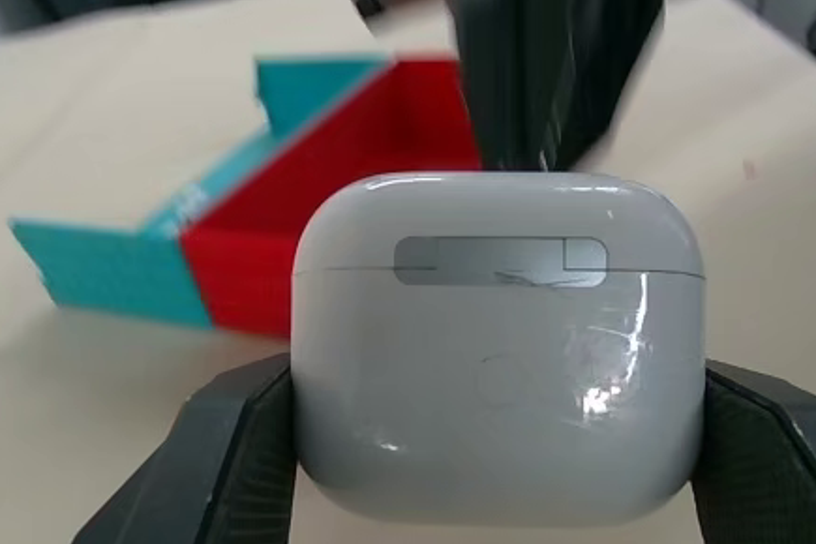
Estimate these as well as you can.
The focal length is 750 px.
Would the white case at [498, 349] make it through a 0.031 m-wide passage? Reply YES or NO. NO
